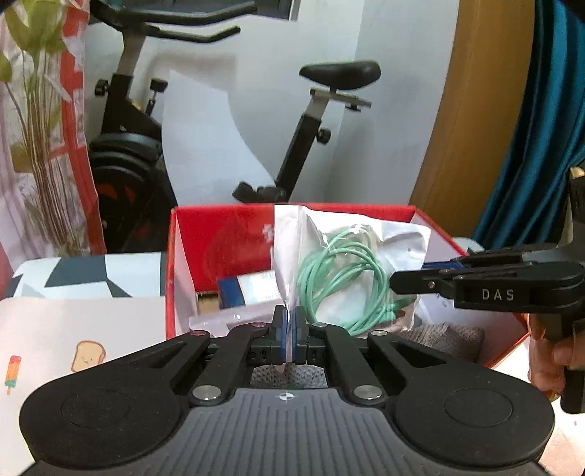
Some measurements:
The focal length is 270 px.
[request] How far does the box near [219, 234] lie from the point of view of this shot? Use a full sentence.
[reply] Along the camera's viewing axis, the box near [219, 234] is 10.7 in out.
[request] How far is the bag near [351, 271] from where the picture was taken? Use a full sentence.
[reply] The z-distance from the camera to the bag near [351, 271] is 6.5 in.
[request] From this vantage point, how far off is the spot at pixel [263, 294]? Use a full sentence.
[reply] From the viewpoint of this photo, the spot at pixel [263, 294] is 10.7 in away.
[request] Tell me which of the spot at pixel [179, 220] and the spot at pixel [260, 136] sits nearer to the lens. Use a full sentence.
[reply] Of the spot at pixel [260, 136] and the spot at pixel [179, 220], the one nearer the lens is the spot at pixel [179, 220].
[request] So how far away from us is the spot at pixel [426, 31] in this picture? Use a full sentence.
[reply] The spot at pixel [426, 31] sits 20.4 in from the camera.
